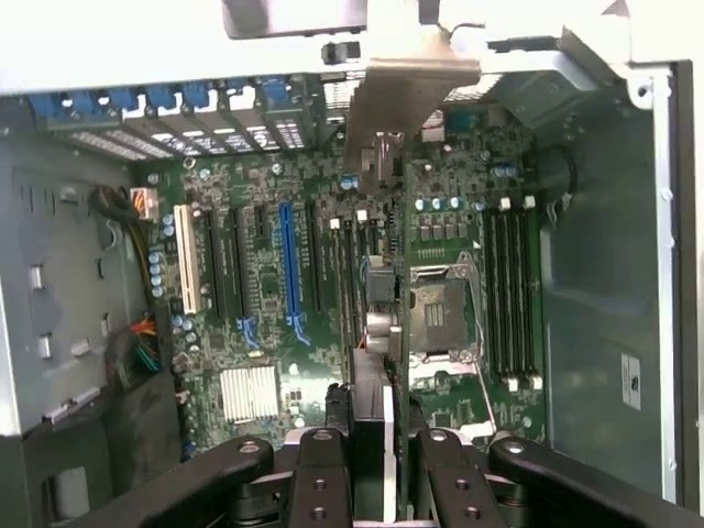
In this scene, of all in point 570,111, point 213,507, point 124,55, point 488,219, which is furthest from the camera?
point 488,219

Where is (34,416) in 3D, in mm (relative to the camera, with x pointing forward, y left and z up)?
(222, 165, -77)

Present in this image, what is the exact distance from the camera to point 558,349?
1.125 ft

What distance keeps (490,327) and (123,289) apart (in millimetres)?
291

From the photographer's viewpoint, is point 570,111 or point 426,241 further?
point 426,241

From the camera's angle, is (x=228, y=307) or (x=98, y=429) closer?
(x=98, y=429)

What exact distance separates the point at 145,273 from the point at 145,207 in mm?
56

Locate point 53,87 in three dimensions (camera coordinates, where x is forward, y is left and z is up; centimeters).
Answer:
(19.9, 13.8, 8.4)

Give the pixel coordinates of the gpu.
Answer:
(377, 330)

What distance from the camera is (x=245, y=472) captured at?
91mm

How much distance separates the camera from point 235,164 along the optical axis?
1.152 feet

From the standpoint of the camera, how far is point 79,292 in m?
0.272

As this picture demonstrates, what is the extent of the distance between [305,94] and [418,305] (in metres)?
0.191

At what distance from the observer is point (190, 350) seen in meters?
0.359

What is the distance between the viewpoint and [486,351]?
1.192 ft

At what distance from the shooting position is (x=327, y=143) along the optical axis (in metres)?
0.351

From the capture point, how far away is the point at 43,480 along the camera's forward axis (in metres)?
0.218

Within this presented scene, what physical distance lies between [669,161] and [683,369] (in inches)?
4.08

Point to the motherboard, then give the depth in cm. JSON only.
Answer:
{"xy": [275, 342], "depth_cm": 35.9}
